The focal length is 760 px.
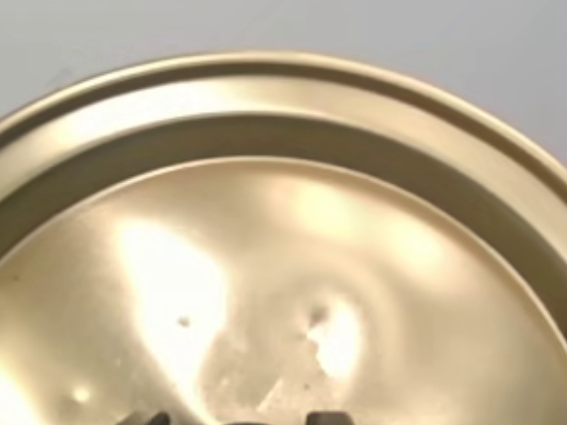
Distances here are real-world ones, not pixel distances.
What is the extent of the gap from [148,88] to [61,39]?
145 mm

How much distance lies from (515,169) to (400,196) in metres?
0.02

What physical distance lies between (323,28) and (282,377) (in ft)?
0.56

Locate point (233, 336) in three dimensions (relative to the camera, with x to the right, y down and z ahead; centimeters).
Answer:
(-0.9, 2.3, 14.0)

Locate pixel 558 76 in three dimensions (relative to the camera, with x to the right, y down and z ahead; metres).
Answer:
(0.101, -0.050, 0.275)

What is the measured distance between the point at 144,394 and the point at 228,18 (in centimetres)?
17.4

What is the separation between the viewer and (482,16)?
0.927 feet

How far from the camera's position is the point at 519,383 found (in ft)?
0.45

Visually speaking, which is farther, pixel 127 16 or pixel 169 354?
pixel 127 16

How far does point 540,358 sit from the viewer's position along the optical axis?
13.8 centimetres

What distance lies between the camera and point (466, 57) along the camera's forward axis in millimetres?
276

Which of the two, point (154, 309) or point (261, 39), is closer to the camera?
point (154, 309)

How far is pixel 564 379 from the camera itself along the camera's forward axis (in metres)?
0.14

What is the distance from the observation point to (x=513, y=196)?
0.14 m

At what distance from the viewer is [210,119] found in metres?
0.15

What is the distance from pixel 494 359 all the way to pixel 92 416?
0.07 metres

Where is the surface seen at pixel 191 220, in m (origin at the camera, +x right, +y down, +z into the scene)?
(-0.018, 0.002, 0.147)

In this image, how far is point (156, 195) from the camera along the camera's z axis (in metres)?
0.15

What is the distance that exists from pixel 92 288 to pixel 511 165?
82 millimetres

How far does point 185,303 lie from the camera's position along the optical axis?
142 mm
